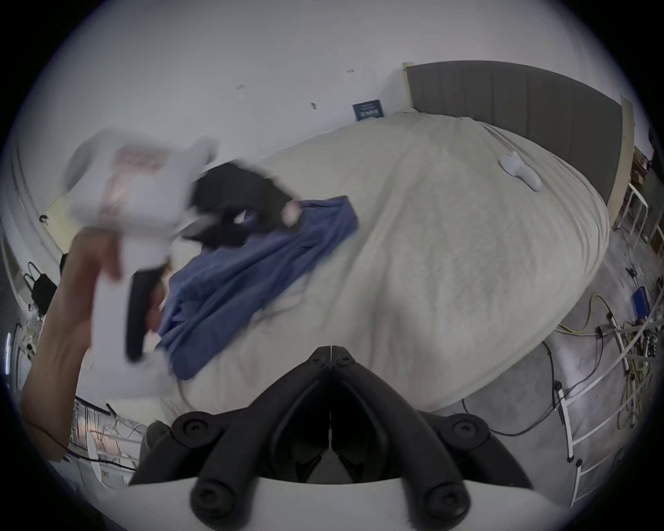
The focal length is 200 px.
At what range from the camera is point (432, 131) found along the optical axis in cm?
58.3

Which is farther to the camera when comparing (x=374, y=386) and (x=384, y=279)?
(x=384, y=279)

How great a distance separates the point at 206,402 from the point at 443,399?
326 millimetres

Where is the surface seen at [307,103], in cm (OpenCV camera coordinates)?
(-13.7, -91.3, 85.5)

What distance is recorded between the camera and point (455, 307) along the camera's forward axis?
20.7 cm

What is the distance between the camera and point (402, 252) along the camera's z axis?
28.1 cm

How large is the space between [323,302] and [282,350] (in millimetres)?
85

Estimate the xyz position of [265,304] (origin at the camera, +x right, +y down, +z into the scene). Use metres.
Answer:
(-0.102, 0.059, 0.288)

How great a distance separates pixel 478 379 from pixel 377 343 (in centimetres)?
13.6

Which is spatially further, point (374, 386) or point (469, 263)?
point (469, 263)

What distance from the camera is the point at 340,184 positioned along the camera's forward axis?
0.466 meters

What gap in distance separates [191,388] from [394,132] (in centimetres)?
99.9

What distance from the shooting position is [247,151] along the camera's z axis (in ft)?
3.225

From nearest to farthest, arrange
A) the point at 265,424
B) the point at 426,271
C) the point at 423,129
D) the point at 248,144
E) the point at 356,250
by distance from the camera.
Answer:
the point at 265,424
the point at 426,271
the point at 356,250
the point at 423,129
the point at 248,144

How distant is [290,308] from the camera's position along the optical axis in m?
0.274

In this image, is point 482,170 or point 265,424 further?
point 482,170

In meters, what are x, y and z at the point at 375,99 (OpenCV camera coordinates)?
(0.263, -1.007, 0.894)

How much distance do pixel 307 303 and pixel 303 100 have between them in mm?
1135

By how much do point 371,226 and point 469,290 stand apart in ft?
0.624

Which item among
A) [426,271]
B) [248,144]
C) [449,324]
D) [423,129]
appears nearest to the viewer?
[449,324]

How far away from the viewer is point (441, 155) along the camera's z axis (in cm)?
44.3

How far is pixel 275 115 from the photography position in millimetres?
870

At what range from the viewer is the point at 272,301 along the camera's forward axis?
0.956 feet
